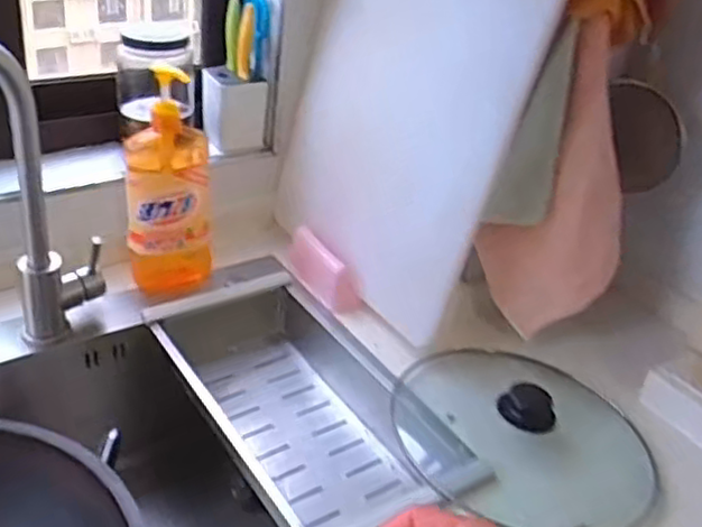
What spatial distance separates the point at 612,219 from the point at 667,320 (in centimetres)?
21.1

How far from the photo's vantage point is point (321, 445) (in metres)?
0.799

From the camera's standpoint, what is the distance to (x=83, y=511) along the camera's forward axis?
1.680 ft

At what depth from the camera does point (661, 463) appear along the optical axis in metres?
0.761

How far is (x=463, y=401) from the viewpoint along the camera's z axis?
0.794m

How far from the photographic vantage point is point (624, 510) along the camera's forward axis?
2.317 feet

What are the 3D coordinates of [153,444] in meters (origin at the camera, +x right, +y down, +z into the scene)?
(-0.249, 0.225, 0.910)

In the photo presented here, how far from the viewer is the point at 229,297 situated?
0.886 m

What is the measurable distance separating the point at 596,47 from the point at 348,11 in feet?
0.995

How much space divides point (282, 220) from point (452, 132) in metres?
0.317

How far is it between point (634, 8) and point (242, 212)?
574mm

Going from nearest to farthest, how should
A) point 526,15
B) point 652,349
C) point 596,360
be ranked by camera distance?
point 526,15 < point 596,360 < point 652,349

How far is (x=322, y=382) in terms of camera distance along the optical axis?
2.923 ft

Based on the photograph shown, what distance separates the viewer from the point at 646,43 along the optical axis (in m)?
0.833

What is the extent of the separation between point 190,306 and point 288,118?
302 millimetres

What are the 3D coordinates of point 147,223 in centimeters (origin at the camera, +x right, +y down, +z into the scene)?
(-24.5, -4.8, 85.1)

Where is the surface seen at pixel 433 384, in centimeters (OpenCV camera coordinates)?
(8.8, 12.9, 80.9)

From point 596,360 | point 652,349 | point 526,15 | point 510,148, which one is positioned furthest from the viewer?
point 652,349

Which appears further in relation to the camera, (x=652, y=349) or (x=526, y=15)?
(x=652, y=349)

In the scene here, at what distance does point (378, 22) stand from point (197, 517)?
64.1cm

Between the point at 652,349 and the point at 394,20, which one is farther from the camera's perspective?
the point at 652,349

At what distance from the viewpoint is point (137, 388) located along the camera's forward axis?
90.7 centimetres

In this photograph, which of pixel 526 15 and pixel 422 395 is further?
pixel 422 395
